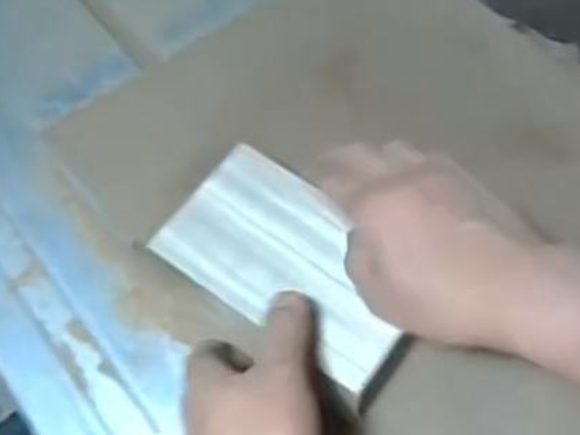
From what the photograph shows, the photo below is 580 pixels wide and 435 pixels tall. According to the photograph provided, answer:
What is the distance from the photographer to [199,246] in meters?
0.53

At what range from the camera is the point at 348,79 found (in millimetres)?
695

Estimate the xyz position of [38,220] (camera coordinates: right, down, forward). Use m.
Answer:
(-0.184, 0.001, 0.618)

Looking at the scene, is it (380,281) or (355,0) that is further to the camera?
(355,0)

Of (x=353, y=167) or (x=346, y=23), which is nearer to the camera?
(x=353, y=167)

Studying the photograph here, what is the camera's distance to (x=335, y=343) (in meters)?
0.50

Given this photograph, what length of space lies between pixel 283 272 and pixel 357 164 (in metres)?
0.09

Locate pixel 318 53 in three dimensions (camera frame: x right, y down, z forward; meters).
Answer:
(0.024, -0.139, 0.703)

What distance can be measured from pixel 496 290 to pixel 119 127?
1.233 ft

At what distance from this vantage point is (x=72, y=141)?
657 millimetres

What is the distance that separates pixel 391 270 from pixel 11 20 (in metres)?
0.45

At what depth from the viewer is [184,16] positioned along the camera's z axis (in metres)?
0.72

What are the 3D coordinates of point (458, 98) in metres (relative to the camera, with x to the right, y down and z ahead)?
(0.137, -0.097, 0.673)

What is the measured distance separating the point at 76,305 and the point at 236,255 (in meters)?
0.13

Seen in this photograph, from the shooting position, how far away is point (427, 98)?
67.8 cm

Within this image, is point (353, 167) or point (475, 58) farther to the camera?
point (475, 58)

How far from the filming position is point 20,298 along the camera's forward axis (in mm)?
591

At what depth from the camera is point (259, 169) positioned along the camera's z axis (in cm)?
55.9

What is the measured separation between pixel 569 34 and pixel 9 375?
517 mm

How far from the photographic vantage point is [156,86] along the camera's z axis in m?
0.69

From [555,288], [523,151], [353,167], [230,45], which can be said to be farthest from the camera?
[230,45]

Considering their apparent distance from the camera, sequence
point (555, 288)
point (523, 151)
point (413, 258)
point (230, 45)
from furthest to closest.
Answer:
1. point (230, 45)
2. point (523, 151)
3. point (413, 258)
4. point (555, 288)

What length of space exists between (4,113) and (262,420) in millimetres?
382
